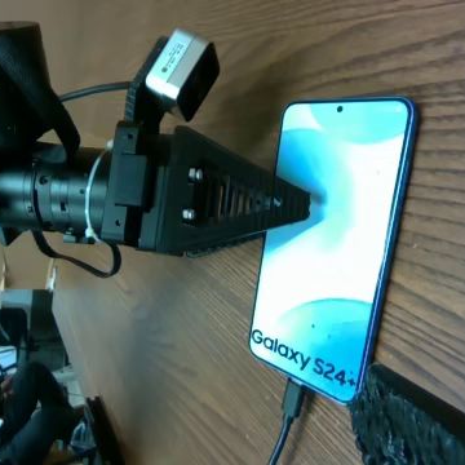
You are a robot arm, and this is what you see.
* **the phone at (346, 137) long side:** 16.1 centimetres.
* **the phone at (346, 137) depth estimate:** 22.6 centimetres.
